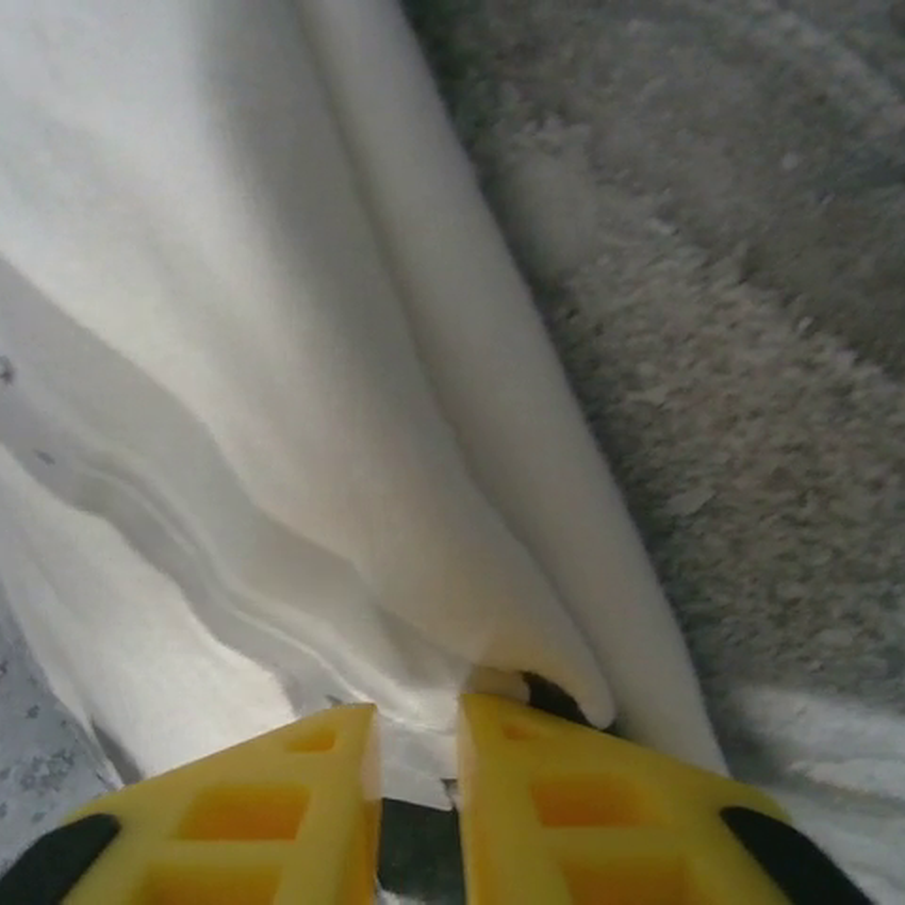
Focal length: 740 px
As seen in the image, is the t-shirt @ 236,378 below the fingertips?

No.

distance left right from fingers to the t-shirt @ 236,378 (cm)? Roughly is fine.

Left by 2 centimetres.

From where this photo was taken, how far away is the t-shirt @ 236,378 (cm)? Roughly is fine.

8 centimetres.

